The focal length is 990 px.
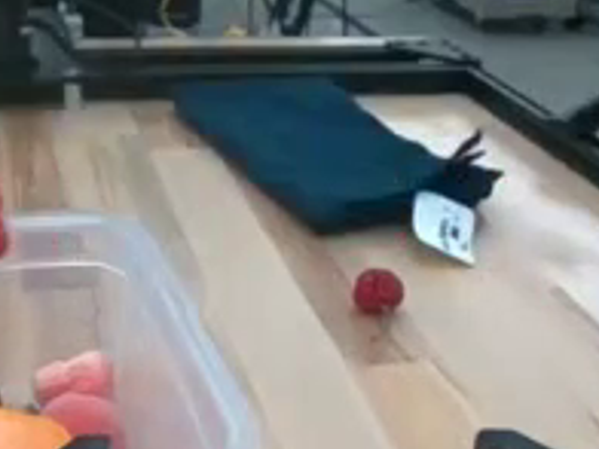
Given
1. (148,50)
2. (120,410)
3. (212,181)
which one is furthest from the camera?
(148,50)

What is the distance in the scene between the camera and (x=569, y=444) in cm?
38.5

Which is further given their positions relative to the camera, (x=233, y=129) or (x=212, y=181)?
(x=233, y=129)

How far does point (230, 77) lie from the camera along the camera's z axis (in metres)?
0.756

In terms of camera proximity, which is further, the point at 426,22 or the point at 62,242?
the point at 426,22

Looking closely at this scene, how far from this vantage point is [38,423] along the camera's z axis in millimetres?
300

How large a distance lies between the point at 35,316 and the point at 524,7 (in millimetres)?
4244

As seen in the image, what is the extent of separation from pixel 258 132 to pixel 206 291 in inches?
7.51

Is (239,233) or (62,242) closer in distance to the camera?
(62,242)

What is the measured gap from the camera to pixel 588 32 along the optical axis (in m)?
4.566

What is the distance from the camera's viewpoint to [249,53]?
31.17 inches

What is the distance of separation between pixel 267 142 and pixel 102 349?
0.884ft

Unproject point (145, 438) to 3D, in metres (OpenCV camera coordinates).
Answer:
(-0.053, 0.072, 0.328)

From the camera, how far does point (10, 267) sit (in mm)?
360

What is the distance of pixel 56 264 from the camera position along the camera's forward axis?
0.365 meters

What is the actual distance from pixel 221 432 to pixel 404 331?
0.687ft

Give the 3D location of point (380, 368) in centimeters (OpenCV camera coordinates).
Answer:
(3.3, 6.1, 42.3)

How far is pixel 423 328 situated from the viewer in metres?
0.458

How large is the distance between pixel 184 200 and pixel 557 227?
212mm

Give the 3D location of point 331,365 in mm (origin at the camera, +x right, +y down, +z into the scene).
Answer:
(13, 60, 422)

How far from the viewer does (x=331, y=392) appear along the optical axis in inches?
15.83

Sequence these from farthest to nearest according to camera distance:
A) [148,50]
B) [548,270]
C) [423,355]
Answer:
[148,50] → [548,270] → [423,355]

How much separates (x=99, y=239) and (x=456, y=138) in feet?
1.293
